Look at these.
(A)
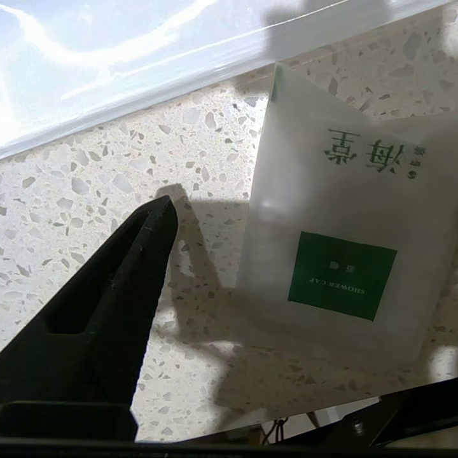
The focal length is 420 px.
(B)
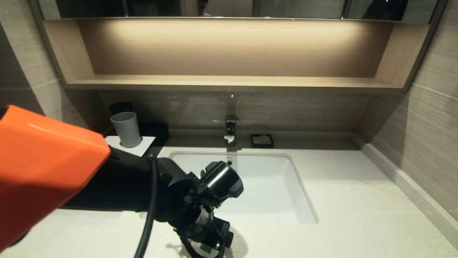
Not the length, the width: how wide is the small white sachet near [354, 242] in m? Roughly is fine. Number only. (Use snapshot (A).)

0.07

